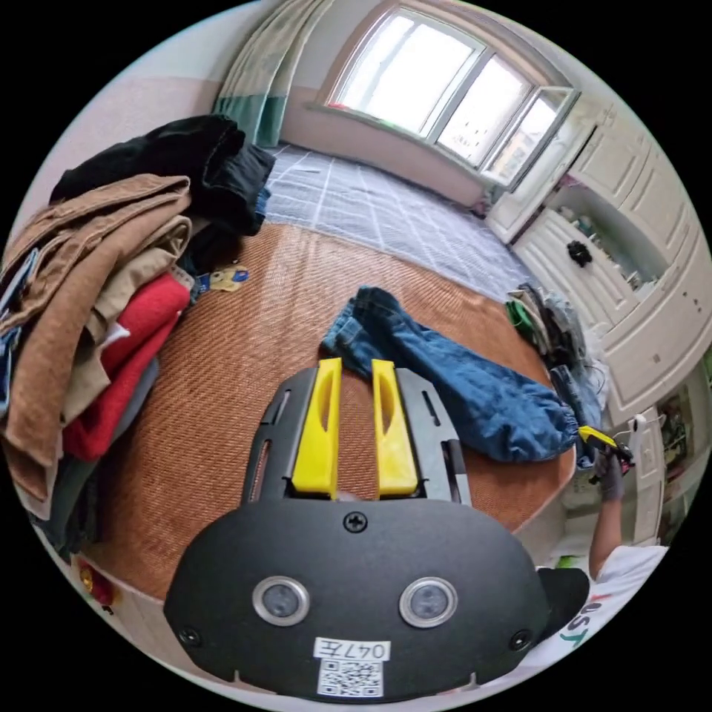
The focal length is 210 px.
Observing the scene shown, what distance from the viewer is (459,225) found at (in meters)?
2.520

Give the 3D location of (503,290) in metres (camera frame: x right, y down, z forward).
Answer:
(1.441, -0.708, 1.694)

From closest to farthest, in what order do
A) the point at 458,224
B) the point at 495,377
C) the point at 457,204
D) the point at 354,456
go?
the point at 354,456
the point at 495,377
the point at 458,224
the point at 457,204

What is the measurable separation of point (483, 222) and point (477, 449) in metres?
4.812

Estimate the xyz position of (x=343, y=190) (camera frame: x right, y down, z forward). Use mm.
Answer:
(-129, -1512, 1480)

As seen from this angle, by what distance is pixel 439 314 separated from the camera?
38.02 inches

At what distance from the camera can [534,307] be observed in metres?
1.305

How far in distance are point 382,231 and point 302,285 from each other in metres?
0.875

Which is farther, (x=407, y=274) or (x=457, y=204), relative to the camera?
(x=457, y=204)

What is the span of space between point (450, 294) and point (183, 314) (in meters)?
1.269

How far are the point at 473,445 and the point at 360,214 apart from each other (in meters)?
1.529

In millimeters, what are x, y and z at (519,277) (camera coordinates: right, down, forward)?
(2354, -1229, 2354)

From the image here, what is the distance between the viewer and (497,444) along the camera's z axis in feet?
1.981

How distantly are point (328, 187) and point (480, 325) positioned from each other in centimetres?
165.7

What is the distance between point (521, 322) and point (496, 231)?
324.9 cm

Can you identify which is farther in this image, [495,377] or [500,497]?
[495,377]

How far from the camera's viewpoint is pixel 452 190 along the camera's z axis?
318.8cm

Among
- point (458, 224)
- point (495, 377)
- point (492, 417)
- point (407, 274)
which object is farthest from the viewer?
point (458, 224)

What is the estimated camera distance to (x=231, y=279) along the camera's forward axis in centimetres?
59.4

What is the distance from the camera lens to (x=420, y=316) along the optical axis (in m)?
0.888

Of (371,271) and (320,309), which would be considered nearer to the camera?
(320,309)

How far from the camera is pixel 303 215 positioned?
0.981 meters

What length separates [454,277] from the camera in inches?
51.53
